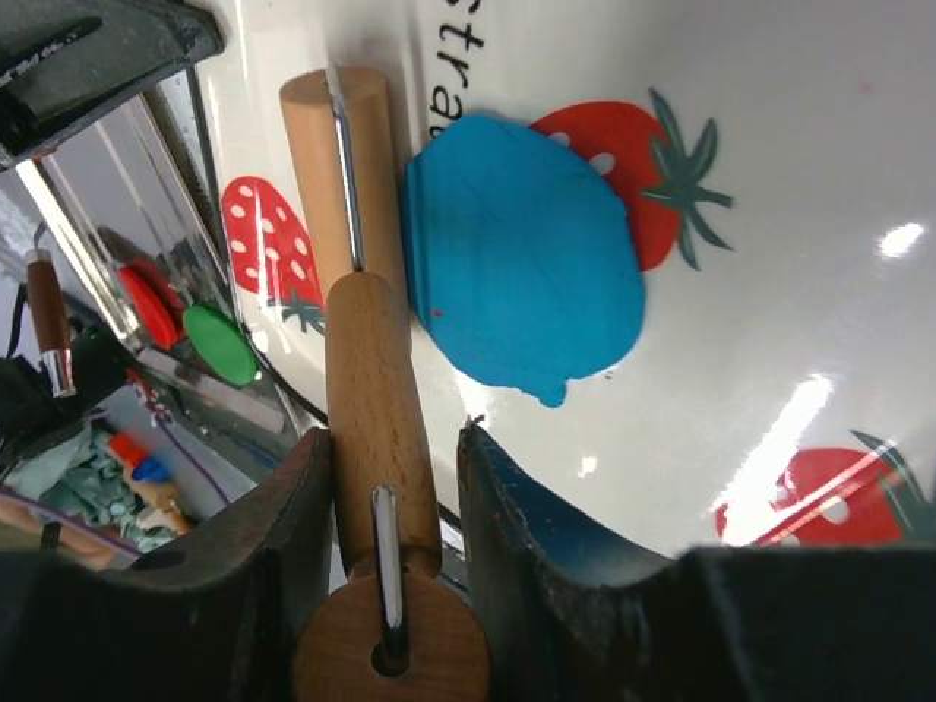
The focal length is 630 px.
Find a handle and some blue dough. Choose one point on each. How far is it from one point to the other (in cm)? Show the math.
Handle: pixel (47, 303), depth ≈ 51.9 cm
Blue dough: pixel (524, 281), depth ≈ 19.3 cm
Difference in the image plane ≈ 33.4 cm
Depth difference = 51.9 − 19.3 = 32.6 cm
Straight-line distance = √(difference in the image plane² + depth difference²) = √(33.4² + 32.6²) = 46.7 cm
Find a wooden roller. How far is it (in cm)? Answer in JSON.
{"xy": [304, 91], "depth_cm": 17.9}
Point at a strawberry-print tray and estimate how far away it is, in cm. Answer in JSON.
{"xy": [791, 127], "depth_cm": 12.4}
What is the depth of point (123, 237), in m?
0.424
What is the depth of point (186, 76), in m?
0.236
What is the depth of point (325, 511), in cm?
9.3
